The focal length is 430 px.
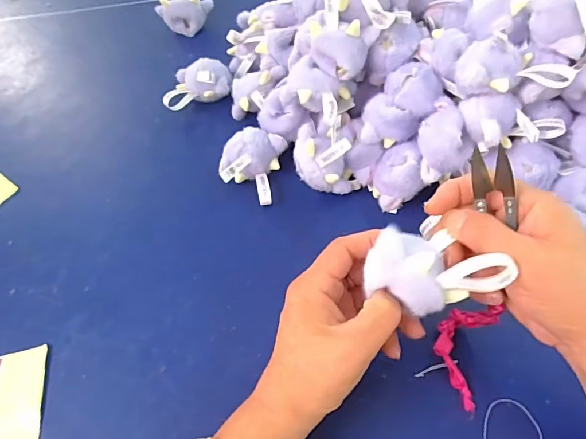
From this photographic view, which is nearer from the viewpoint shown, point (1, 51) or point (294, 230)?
point (294, 230)

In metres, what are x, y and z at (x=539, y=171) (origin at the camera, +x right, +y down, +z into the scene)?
(0.216, -0.042, 0.374)

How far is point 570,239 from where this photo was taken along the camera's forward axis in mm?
248

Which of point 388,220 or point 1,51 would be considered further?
point 1,51

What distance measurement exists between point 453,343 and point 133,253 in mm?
299

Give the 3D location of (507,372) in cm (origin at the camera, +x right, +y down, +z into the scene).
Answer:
(16.3, 11.6, 32.4)

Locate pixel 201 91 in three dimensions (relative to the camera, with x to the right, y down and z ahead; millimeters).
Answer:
(-111, -155, 518)

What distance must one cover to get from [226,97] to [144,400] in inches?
13.79

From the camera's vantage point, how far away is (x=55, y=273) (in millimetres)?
409

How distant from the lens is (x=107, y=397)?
0.342 meters

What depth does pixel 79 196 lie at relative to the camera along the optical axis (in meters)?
0.465

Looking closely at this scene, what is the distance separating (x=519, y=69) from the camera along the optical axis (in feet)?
1.184

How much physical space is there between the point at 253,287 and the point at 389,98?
0.219 m

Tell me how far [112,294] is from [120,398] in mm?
92

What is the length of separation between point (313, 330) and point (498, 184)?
145 mm

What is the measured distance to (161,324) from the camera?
14.61 inches

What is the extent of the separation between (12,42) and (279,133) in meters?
0.479

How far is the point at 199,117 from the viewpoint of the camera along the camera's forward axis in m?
0.517

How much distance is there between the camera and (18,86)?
1.885ft

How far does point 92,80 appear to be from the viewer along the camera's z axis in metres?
0.585

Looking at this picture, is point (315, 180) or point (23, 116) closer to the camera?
point (315, 180)

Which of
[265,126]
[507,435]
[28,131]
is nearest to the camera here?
[507,435]

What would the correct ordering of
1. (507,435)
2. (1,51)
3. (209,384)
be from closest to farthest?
(507,435), (209,384), (1,51)
